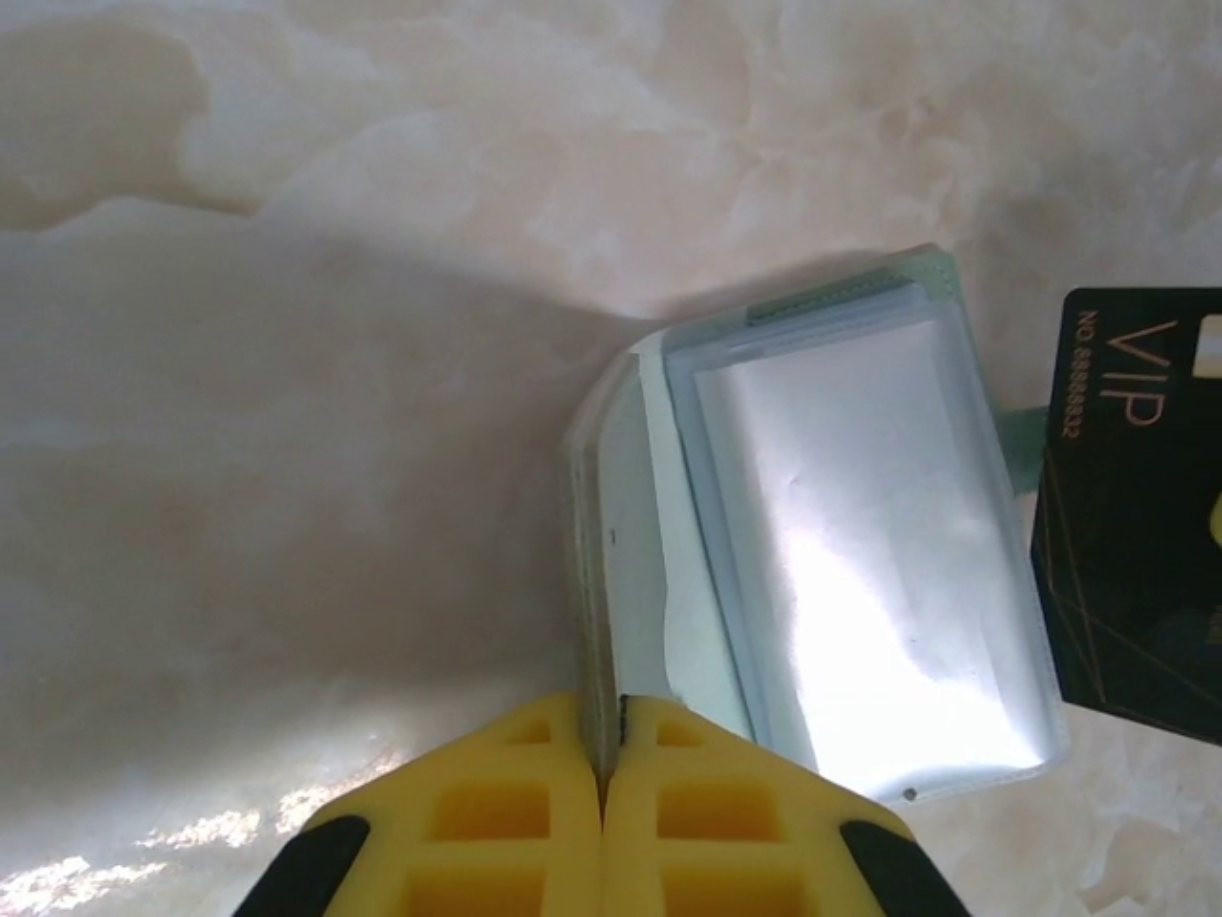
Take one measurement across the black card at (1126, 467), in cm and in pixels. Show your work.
Physical span ≈ 8.4 cm
Endpoints: (1126, 289), (1126, 719)
Apparent span = 719 - 289 = 430 px
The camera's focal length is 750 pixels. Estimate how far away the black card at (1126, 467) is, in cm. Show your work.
Distance = focal length × physical span / apparent span = 750 × 8.4 / 430 = 14.7 cm
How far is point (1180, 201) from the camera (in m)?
0.211
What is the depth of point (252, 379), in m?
0.112
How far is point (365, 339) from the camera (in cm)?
11.9
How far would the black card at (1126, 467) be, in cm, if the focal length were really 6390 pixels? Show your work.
Distance = focal length × physical span / apparent span = 6390 × 8.4 / 430 = 124.8 cm
